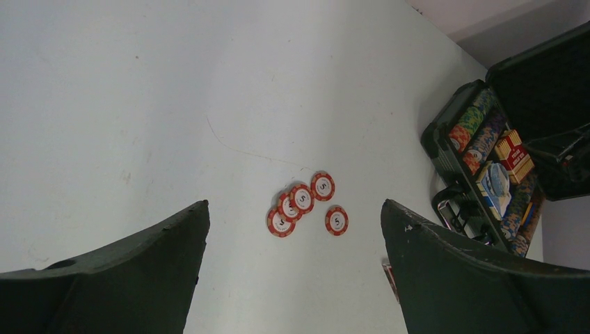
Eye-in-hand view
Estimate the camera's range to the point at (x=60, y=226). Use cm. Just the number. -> 26.1
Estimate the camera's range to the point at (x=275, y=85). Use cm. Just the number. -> 39.8
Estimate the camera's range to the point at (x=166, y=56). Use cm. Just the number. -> 32.8
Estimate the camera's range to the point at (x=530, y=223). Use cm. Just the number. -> 59.0
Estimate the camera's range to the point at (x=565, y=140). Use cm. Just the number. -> 54.0
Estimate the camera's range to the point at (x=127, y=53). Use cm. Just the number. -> 30.8
